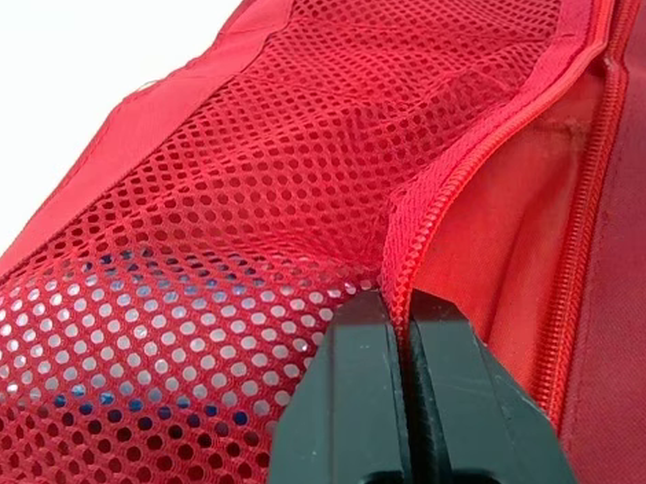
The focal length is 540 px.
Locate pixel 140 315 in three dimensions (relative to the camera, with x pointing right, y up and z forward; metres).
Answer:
(-0.033, -0.013, 0.098)

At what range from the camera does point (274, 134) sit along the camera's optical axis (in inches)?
5.26

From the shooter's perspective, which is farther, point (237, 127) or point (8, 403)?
point (237, 127)

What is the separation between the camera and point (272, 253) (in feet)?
0.356

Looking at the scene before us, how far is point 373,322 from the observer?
0.077 meters

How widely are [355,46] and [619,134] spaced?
0.079 meters

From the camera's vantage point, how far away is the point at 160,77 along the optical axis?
7.85 inches

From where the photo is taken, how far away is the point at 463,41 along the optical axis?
0.520 ft

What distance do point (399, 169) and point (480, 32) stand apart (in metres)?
0.065

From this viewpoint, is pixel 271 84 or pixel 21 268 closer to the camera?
pixel 21 268

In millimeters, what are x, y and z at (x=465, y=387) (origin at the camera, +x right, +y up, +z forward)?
(17, -17, 64)

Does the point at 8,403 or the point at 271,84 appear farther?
the point at 271,84

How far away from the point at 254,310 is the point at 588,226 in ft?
0.254

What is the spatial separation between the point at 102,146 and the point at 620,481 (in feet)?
0.498

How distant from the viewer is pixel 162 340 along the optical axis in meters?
0.095

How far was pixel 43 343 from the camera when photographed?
97 millimetres

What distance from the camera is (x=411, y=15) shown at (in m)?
0.171
